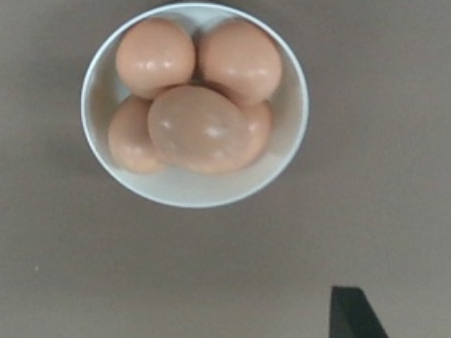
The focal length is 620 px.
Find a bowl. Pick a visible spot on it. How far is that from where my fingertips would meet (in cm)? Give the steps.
Where the fingertips would meet: pixel (154, 302), depth: about 16.4 cm
Bowl: pixel (179, 187), depth: about 34.9 cm
Ahead = object depth - fingertip depth = 34.9 - 16.4 = 18.5 cm
Right of the fingertips: about 0.2 cm
Down from the fingertips: about 0.2 cm
Distance = sqrt(ahead^2 + right^2 + down^2) = sqrt(18.5^2 + 0.2^2 + 0.2^2) = 18.5 cm
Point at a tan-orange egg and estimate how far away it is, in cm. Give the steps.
Pixel: (200, 134)
Opposite edges: (149, 117), (249, 142)
Apparent span = sqrt((249 - 149)^2 + (142 - 117)^2) = 103 px
True span: about 5.4 cm
Distance = focal length * true span / apparent span = 620 * 5.4 / 103 = 32.5 cm
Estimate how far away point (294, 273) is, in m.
0.423
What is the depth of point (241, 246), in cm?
41.4
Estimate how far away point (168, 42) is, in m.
0.308
